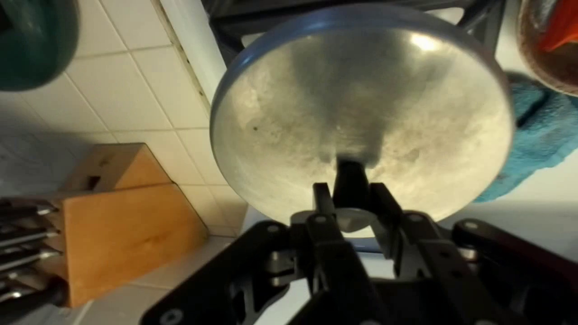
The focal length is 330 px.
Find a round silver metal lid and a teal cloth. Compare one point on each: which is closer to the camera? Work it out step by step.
Round silver metal lid: at (366, 85), depth ~ 13.7 cm
Teal cloth: at (544, 109), depth ~ 27.8 cm
Compare the depths: 13.7 < 27.8
Closer to the camera: round silver metal lid
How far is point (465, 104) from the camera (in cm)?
13.9
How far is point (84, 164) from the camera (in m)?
0.48
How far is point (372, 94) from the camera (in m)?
0.14
